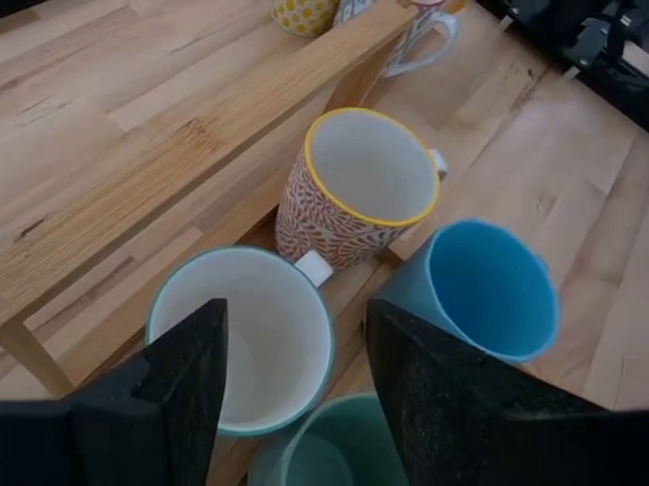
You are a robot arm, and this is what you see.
Relative to the camera, the bright blue mug seen at [482, 286] sits at a depth of 0.290m.
Your fingertips get to the teal-green mug seen at [335, 446] if you move the hand 0.035m to the right, 0.158m down and 0.121m forward.
The horizontal offset in the image from the tool tip to the bright blue mug seen at [482, 286] is 0.134m to the right.
